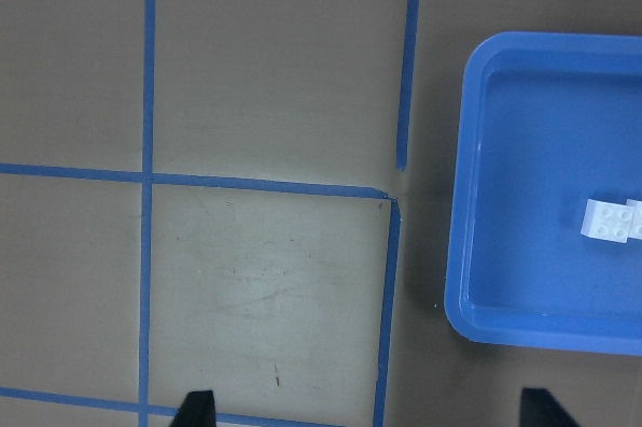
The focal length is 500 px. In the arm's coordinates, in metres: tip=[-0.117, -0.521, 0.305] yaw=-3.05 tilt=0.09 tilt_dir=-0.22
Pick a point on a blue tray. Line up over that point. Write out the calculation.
Blue tray: at (567, 116)
Going straight down, the gripper lands at: (374, 247)
Error right in the picture ≈ 0.170 m
Error up in the picture ≈ 0.116 m
Picture right, in the arm's axes = (cos(yaw), sin(yaw)) = (cos(-3.05), sin(-3.05)) = (-0.996, -0.091)
Picture up, in the arm's axes = (-sin(yaw), cos(yaw)) = (0.091, -0.996)
Move = error right × picture right + error up × picture up = 0.170 × (-0.996, -0.091) + 0.116 × (0.091, -0.996) = (-0.159, -0.131) m
Target = tip + move = (-0.117, -0.521) + (-0.159, -0.131) = (-0.276, -0.652) m
Length of the move = √((-0.159)² + (-0.131)²) = 0.206 m
Lined up to begin with (within 0.02 m)? 0.206 ≥ 0.02, so no
